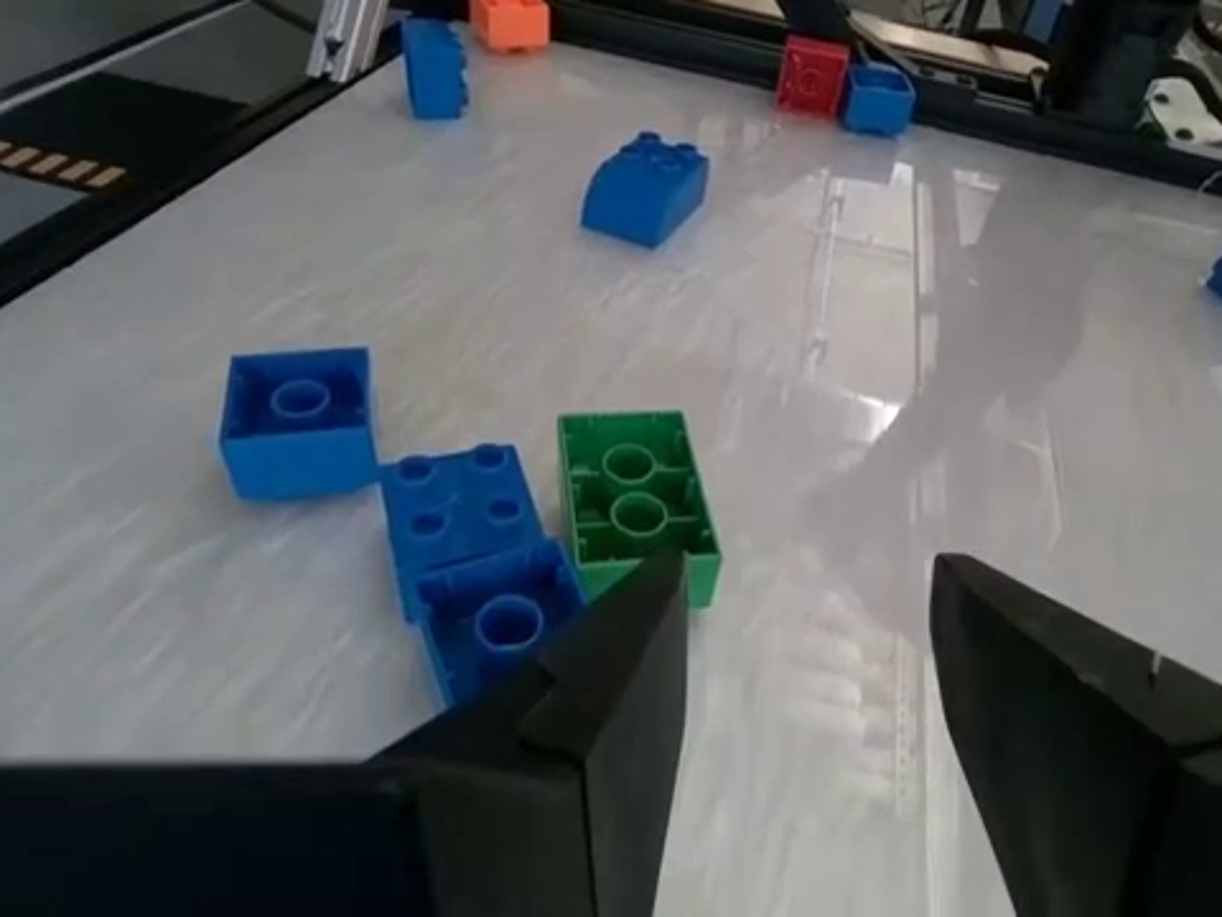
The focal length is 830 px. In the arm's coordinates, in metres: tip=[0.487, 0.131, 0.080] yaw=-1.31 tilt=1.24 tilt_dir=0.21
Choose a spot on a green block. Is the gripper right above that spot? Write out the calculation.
Green block: at (637, 505)
Where the gripper would land: (710, 855)
Offset right in the image ≈ -0.021 m
Offset up in the image ≈ 0.065 m
Image right, in the arm's axes = (cos(yaw), sin(yaw)) = (cos(-1.31), sin(-1.31)) = (0.258, -0.966)
Image up, in the arm's axes = (-sin(yaw), cos(yaw)) = (0.966, 0.258)
Move = offset right × image right + offset up × image up = -0.021 × (0.258, -0.966) + 0.065 × (0.966, 0.258) = (0.057, 0.037) m
New position = tip + move = (0.487, 0.131) + (0.057, 0.037) = (0.544, 0.168) m
Distance to move = √(0.057² + 0.037²) = 0.068 m
Lined up (within 0.02 m)? 0.068 ≥ 0.02, so no
